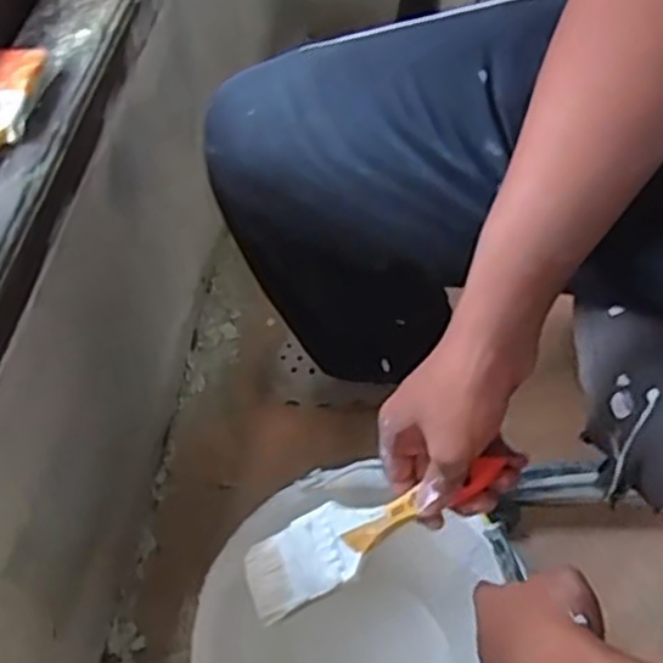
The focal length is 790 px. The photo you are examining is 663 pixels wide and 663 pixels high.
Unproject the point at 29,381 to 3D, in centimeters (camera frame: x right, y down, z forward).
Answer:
(-22.0, 3.5, 57.9)

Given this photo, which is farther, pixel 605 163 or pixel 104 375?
pixel 104 375

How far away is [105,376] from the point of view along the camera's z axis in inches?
34.55

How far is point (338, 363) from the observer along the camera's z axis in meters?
0.875

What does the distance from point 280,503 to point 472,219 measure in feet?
1.141

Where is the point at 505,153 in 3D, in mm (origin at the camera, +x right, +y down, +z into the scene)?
(107, -110, 484)

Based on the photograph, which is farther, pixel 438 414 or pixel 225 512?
pixel 225 512

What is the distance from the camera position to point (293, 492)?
2.438 feet

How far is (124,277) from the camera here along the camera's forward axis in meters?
0.849

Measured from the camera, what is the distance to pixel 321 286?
0.692 metres

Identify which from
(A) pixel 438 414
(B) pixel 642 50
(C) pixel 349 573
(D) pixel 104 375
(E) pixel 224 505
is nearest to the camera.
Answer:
(B) pixel 642 50

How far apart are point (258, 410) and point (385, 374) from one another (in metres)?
0.191

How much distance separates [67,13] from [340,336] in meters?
0.394

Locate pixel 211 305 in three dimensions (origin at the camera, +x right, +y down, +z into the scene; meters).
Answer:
(-0.161, -0.036, 1.053)

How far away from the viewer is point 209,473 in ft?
3.167

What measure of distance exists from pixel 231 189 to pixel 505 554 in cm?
33.1

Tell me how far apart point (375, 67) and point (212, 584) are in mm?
446

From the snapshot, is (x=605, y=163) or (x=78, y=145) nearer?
(x=605, y=163)

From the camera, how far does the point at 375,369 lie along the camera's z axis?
89.9 cm

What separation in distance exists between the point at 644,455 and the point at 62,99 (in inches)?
18.35

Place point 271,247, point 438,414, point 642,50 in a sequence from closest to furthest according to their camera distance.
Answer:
1. point 642,50
2. point 438,414
3. point 271,247

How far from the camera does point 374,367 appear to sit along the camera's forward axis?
89.3 cm

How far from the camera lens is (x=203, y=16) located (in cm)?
121.1
